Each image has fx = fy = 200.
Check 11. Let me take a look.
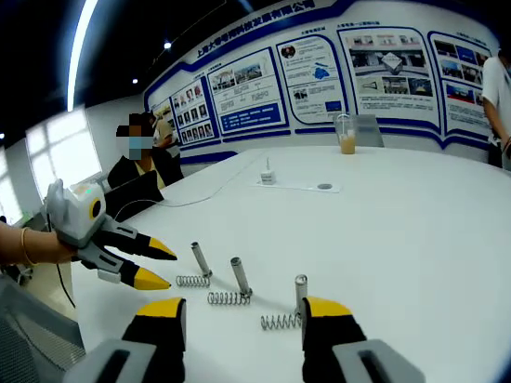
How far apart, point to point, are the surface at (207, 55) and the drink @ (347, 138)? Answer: About 2.809 meters, straight-line.
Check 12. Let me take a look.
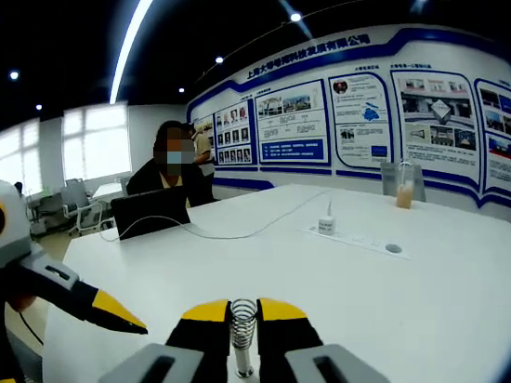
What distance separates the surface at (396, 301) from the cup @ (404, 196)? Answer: About 0.556 meters apart.
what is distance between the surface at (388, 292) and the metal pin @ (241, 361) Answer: About 0.229 meters apart.
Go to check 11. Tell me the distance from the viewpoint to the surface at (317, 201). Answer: The camera is 0.427 meters from the surface at (317, 201).
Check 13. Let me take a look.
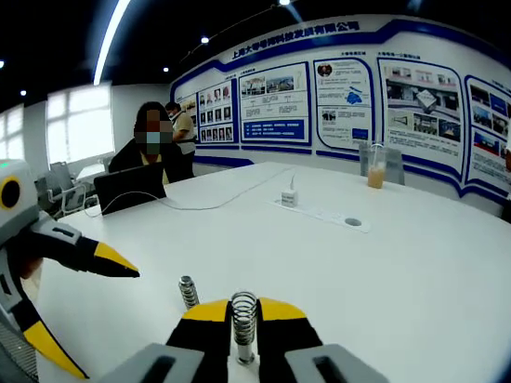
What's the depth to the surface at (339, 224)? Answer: The depth is 0.392 meters.
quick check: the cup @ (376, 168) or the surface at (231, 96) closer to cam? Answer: The nearer one is the cup @ (376, 168).
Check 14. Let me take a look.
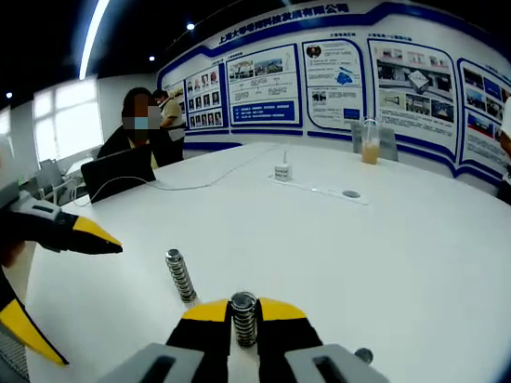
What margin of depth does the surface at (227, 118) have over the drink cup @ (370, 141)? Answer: 2.286 meters more distance.
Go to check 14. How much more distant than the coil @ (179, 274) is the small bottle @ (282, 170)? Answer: The small bottle @ (282, 170) is 0.316 meters farther back.
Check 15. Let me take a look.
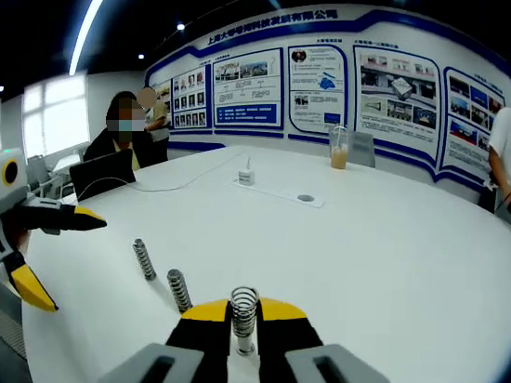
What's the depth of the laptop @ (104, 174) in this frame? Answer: That's 0.498 meters.
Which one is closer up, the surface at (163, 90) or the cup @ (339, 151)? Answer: Looks like the cup @ (339, 151).
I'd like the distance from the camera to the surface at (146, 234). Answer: Looks like 0.300 meters.
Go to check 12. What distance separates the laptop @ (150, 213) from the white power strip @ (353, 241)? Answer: They're about 0.533 meters apart.
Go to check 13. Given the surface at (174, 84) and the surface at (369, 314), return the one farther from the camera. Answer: The surface at (174, 84) is further.
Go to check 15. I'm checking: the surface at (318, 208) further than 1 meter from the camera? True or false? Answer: False
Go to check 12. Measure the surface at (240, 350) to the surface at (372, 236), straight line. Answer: About 0.412 meters.
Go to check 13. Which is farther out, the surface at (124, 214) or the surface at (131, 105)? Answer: The surface at (131, 105) is farther.
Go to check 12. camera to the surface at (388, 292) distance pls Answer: Looks like 0.209 meters.
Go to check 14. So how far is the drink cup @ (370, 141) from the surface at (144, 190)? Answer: roughly 0.791 meters
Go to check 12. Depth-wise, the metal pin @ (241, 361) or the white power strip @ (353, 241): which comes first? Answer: The metal pin is closer.
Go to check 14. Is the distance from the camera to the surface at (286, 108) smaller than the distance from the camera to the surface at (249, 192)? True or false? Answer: False
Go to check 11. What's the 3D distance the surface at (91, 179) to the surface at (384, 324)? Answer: Looks like 5.061 meters.
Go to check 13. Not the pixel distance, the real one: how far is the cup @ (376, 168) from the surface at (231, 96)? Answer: About 2.797 meters.
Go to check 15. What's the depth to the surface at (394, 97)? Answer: The camera is 1.412 meters from the surface at (394, 97).
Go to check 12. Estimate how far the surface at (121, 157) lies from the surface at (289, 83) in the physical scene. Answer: Best guess: 3.862 meters.
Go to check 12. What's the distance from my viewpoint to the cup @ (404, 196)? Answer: Estimated at 0.581 meters.
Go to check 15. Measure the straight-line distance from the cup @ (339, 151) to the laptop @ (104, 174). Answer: They're about 0.863 meters apart.
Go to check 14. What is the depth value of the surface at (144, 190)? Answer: 0.476 meters, roughly.
